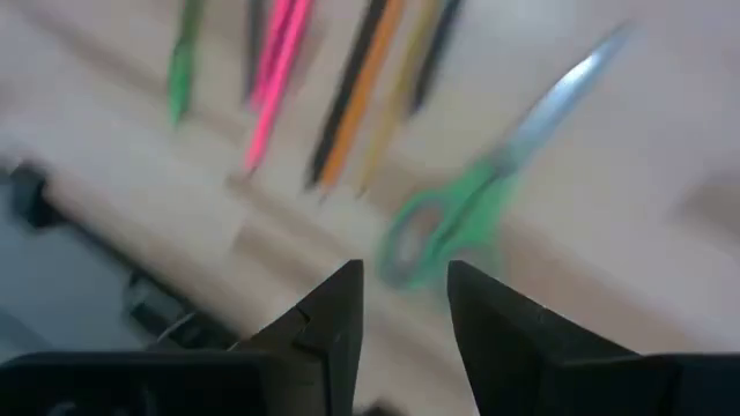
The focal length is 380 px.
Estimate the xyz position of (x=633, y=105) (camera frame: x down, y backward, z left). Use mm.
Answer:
(-56, -200, -141)

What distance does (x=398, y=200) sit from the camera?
0.245 meters

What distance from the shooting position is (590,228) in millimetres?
218

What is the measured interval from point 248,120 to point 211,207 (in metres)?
0.074

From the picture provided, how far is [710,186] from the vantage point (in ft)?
0.652

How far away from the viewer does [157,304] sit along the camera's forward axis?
0.977ft

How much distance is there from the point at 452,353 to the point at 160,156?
0.859 ft

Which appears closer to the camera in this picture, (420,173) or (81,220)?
(420,173)

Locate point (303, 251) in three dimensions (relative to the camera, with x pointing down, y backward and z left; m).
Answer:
(0.030, -0.271, 0.049)

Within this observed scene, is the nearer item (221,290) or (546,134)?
(546,134)

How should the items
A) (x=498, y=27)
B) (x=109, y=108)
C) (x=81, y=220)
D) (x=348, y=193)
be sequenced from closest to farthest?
1. (x=498, y=27)
2. (x=348, y=193)
3. (x=109, y=108)
4. (x=81, y=220)

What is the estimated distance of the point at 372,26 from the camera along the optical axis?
22.5cm

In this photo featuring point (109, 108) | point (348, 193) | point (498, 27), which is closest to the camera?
point (498, 27)

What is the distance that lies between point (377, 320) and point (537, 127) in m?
0.164

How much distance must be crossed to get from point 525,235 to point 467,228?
0.118ft

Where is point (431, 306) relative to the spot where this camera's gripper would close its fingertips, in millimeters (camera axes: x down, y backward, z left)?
(47, -144, -30)

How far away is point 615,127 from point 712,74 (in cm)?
4.8

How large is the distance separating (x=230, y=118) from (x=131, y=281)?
171 millimetres

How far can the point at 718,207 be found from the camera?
20.0cm

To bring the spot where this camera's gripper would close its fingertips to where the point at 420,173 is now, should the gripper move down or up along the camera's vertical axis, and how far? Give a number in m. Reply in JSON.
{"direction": "up", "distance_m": 0.041}

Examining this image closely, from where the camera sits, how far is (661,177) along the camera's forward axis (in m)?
0.204

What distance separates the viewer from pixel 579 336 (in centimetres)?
6.3

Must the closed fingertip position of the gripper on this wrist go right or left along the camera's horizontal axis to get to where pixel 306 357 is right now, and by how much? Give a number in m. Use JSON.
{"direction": "left", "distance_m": 0.020}

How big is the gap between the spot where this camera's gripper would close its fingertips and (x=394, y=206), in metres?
0.139

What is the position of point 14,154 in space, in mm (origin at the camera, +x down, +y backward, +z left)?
(-50, -330, 317)

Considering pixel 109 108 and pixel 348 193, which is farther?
pixel 109 108

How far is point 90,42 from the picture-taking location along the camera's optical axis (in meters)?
0.285
